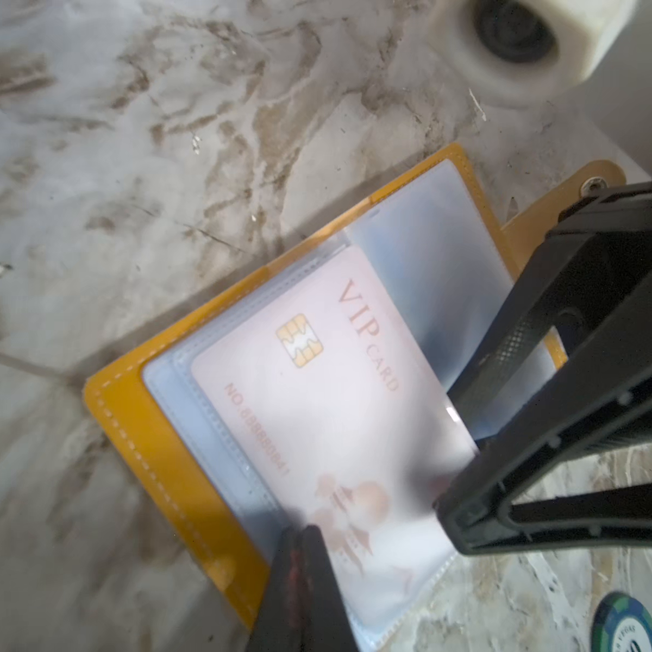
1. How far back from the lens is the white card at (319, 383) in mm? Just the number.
97
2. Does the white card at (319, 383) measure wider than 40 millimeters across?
Yes
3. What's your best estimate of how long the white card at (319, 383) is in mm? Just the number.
84
